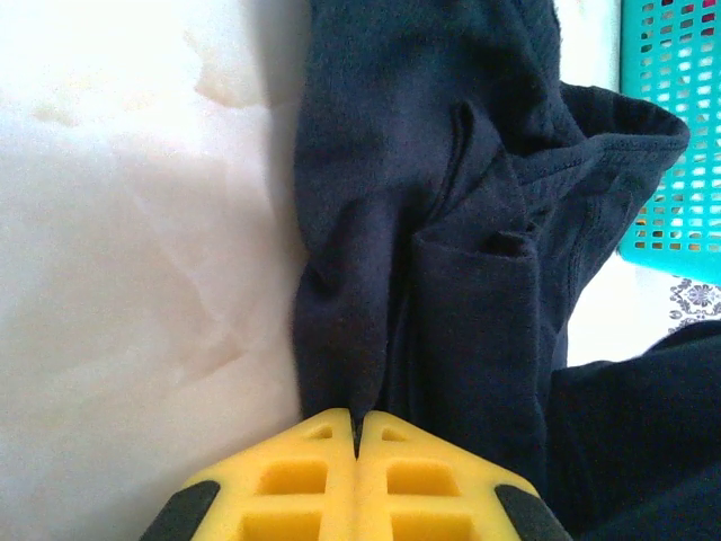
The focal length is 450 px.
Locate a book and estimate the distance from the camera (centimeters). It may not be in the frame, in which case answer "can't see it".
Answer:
can't see it
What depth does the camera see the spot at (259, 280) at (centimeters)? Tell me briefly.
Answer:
Depth: 8.2cm.
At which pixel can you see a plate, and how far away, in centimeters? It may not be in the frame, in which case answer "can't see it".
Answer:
can't see it
